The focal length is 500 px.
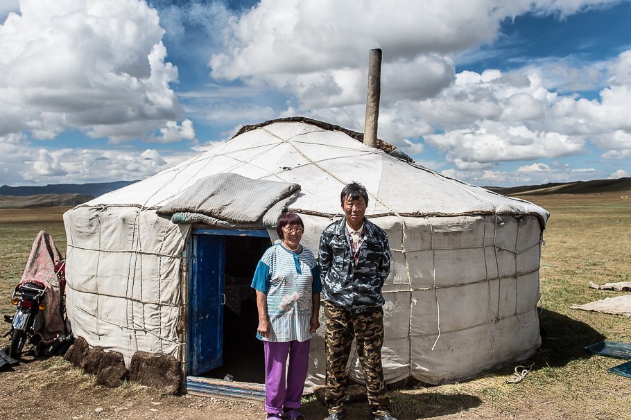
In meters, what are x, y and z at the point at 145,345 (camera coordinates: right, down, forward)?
(-1.59, 1.26, 4.71)

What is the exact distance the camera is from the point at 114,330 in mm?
4924

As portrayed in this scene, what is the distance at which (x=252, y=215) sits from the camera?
164 inches

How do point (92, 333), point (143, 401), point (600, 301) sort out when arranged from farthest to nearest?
1. point (600, 301)
2. point (92, 333)
3. point (143, 401)

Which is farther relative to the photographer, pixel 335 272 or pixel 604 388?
pixel 604 388

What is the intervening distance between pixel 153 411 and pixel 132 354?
88 cm

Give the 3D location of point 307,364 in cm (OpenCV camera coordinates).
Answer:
(-6, 118, 388)

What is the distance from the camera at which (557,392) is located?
4.45 m

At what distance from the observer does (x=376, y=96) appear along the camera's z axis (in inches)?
230

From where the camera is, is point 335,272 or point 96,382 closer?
point 335,272

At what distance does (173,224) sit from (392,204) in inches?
77.3

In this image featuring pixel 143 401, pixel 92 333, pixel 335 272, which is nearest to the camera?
pixel 335 272

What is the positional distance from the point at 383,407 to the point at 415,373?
0.76 meters

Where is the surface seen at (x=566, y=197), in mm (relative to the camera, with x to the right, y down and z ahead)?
(33627, -1631, 67606)

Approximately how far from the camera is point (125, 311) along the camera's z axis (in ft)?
15.8

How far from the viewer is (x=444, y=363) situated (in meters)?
4.53

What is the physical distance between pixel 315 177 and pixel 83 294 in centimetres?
269

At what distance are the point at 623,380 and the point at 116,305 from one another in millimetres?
4841

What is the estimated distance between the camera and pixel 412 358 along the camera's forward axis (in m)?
4.42

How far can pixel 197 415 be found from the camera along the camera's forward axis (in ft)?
13.1

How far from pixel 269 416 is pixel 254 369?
1291 millimetres

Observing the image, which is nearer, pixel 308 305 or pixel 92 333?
pixel 308 305

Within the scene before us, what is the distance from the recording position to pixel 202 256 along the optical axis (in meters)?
4.57
